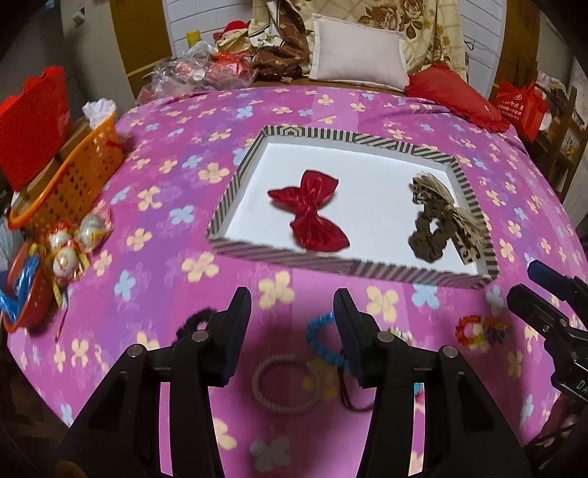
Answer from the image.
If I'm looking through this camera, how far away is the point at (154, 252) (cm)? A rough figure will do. 25 centimeters.
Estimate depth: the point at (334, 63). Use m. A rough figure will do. 0.65 meters.
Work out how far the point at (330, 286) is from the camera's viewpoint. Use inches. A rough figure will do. 9 inches.
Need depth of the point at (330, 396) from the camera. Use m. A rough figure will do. 0.16 meters.
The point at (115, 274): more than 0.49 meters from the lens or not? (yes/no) No.
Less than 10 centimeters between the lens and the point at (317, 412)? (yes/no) No.
